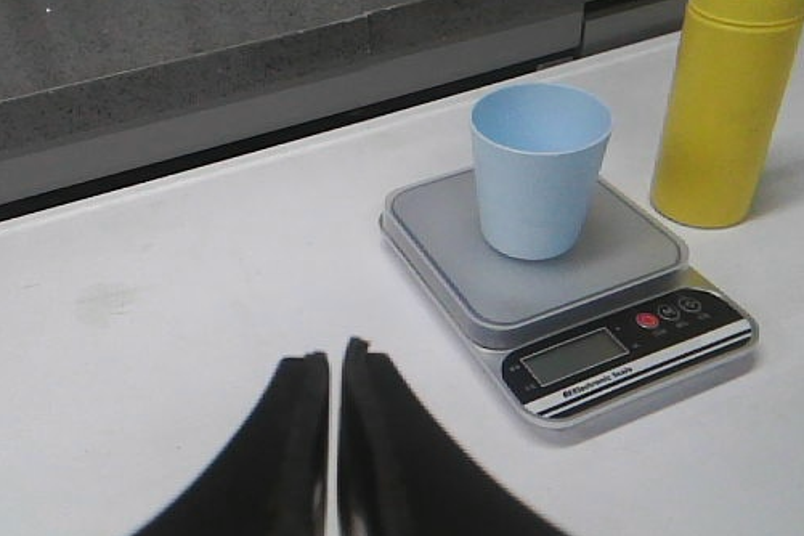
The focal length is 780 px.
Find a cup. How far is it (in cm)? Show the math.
Location: (541, 135)
Edge pixels: (541, 84), (541, 259)
Span in the image = 259 - 84 = 175 px
Actual span ≈ 10.0 cm
Depth = focal length * actual span / span in the image = 780 * 10.0 / 175 = 44.6 cm
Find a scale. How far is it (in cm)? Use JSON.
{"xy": [594, 336], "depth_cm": 43.2}
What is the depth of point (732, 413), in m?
0.410
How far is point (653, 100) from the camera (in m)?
0.659
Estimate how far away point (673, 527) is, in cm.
36.4
